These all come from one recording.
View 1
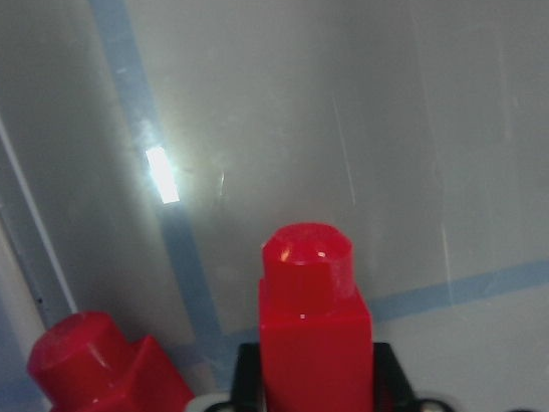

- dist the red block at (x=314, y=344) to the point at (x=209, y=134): 7.2 centimeters
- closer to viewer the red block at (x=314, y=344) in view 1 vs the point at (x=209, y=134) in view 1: the red block at (x=314, y=344) in view 1
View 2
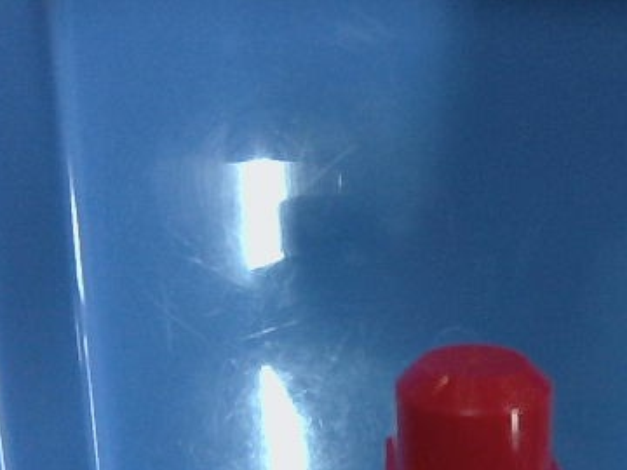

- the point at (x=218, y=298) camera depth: 21.8 centimeters
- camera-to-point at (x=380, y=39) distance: 20.1 centimeters
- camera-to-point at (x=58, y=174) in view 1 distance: 15.0 centimeters
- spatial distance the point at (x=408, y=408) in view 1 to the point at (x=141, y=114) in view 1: 11.3 centimeters
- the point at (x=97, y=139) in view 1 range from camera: 14.8 centimeters
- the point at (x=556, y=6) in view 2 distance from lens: 19.6 centimeters
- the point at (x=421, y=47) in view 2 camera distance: 20.0 centimeters
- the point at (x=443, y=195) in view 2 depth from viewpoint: 20.7 centimeters
